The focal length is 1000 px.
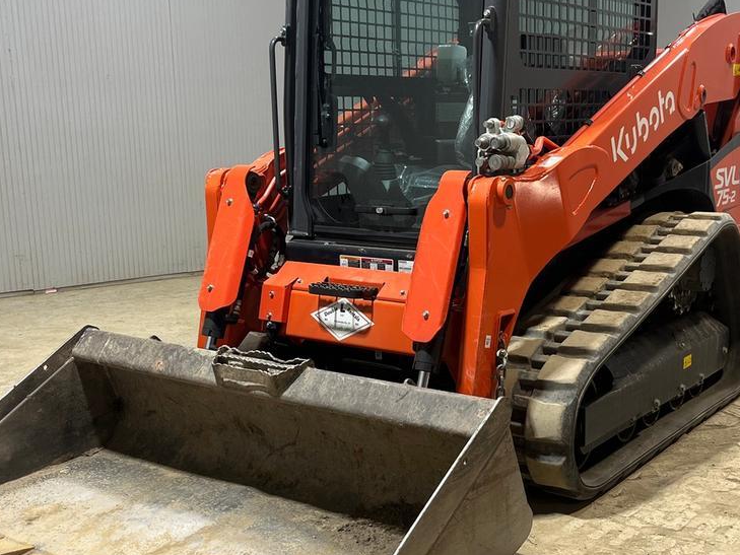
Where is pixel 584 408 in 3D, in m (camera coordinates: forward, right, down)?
(3.81, 0.83, 0.50)

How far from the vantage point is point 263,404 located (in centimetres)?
354

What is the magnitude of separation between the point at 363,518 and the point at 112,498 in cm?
95

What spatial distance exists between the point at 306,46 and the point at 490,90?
989 mm

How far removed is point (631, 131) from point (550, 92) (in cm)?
44

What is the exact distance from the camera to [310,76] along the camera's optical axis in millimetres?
4447

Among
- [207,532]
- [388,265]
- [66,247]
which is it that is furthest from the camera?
[66,247]

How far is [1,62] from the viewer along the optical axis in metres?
8.47

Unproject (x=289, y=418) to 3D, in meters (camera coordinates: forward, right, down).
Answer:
(3.54, -0.28, 0.50)

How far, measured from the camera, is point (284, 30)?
4.49 m

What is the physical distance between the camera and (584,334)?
384 centimetres

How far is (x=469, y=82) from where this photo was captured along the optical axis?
406 cm

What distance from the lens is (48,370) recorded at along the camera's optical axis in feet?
13.0

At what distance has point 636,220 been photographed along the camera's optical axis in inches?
191

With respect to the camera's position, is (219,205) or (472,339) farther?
(219,205)

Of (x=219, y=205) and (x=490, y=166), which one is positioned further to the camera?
(x=219, y=205)

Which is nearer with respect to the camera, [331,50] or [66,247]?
[331,50]

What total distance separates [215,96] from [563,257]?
596 centimetres

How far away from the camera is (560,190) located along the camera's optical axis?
153 inches

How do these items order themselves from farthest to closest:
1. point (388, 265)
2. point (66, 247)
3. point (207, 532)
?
point (66, 247) > point (388, 265) > point (207, 532)

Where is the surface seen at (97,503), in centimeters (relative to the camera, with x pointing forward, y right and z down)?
(358, -97, 81)

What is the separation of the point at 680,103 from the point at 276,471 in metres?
2.62

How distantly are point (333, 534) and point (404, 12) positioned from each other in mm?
2200
